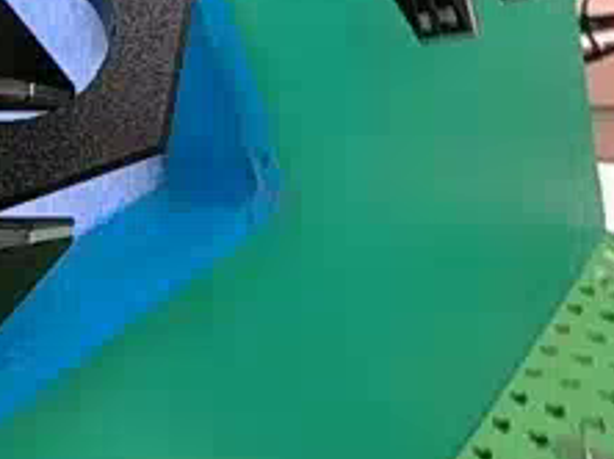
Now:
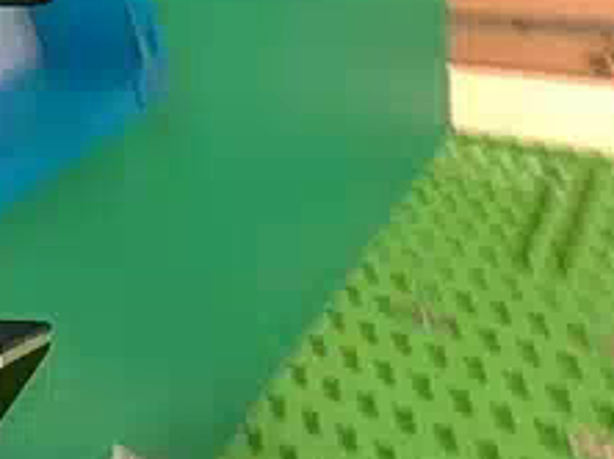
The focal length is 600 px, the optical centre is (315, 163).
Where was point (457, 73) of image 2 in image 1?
[608, 170]
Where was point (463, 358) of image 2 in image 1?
out of view
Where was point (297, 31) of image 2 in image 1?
[424, 140]
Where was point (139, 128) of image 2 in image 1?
[261, 248]
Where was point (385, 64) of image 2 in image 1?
[525, 168]
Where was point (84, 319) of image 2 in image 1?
[202, 451]
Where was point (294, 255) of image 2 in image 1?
[431, 381]
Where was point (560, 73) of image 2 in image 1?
out of view
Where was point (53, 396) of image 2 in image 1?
out of view
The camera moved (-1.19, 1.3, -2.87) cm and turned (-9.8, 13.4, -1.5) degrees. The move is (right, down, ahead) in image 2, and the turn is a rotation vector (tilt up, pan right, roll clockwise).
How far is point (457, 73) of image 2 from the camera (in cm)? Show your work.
Match in image 1: (608, 170)
Lens distortion: small
With the camera's turn undone = (608, 170) rotated by (9.8, -13.4, 1.5) degrees = (452, 75)
Disparity in x = 452 - 457 = -5 px, too small to triangulate
Depth: about 165.6 cm
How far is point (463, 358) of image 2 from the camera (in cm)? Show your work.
Match in image 1: out of view, so can't triangulate
Depth: about 74.6 cm
